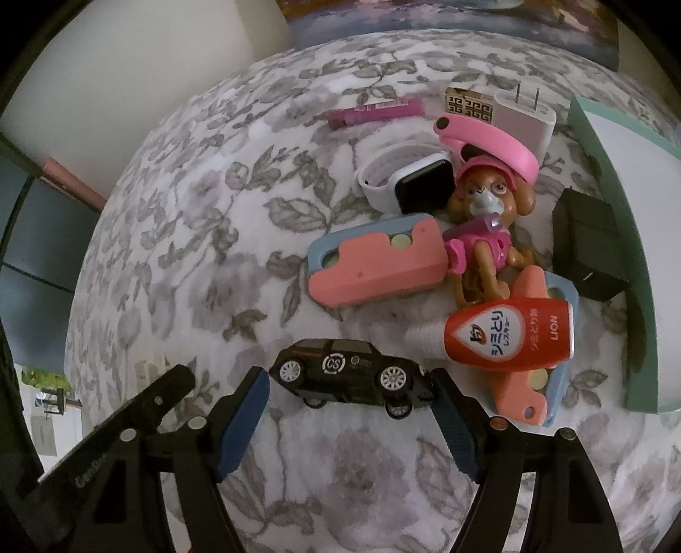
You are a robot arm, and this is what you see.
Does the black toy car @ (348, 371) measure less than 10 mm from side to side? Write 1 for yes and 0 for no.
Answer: 0
